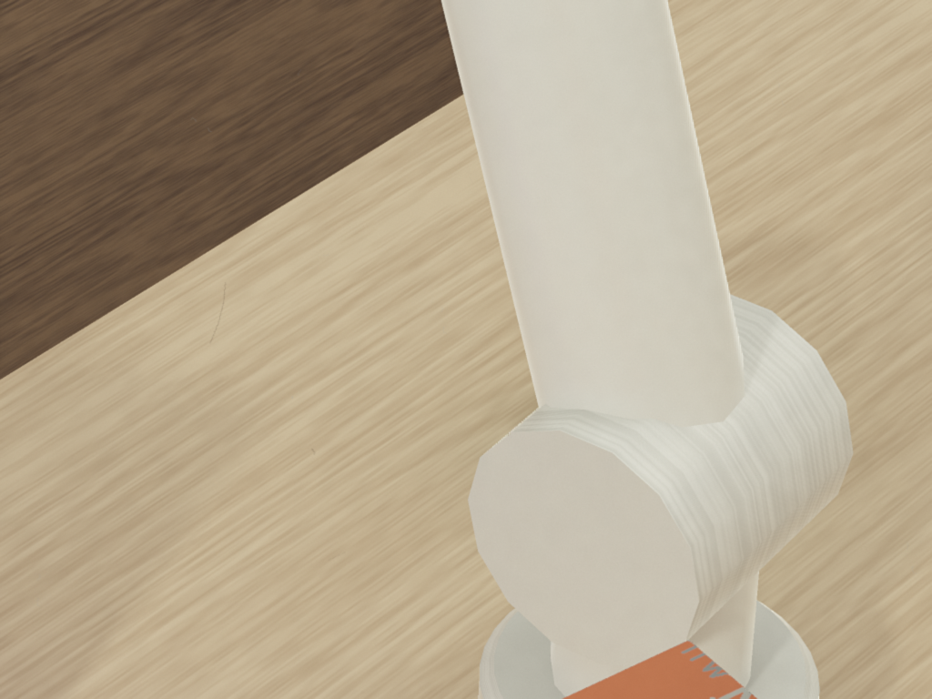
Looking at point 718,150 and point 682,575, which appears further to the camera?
point 718,150

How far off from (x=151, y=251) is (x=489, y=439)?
535mm

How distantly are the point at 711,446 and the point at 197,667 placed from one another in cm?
19.9

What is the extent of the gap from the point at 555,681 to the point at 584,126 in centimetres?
18.0

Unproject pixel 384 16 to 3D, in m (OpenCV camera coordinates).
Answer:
(-0.037, -0.152, 1.822)

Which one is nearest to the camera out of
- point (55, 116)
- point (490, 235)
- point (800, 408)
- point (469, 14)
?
point (469, 14)

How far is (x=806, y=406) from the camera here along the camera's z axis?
1055 millimetres

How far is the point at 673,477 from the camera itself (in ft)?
3.335

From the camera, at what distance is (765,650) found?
3.641ft

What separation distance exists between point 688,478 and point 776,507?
1.45 inches

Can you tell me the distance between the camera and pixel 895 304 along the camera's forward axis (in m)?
1.308

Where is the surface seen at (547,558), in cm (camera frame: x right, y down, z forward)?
(2.1, 5.5, 104.7)

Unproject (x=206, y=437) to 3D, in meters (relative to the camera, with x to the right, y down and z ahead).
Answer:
(-0.081, 0.027, 1.241)

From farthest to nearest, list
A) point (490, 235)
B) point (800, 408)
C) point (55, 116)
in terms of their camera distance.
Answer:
point (55, 116)
point (490, 235)
point (800, 408)

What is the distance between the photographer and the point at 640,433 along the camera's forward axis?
102.1 centimetres

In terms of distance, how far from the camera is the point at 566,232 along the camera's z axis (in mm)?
1004

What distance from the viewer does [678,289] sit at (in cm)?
101.5

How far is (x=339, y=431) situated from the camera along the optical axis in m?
1.245

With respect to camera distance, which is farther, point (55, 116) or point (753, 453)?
point (55, 116)

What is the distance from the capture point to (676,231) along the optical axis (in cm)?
101.0

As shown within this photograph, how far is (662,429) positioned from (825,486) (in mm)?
65

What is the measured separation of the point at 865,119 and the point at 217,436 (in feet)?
0.948

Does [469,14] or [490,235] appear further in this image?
[490,235]
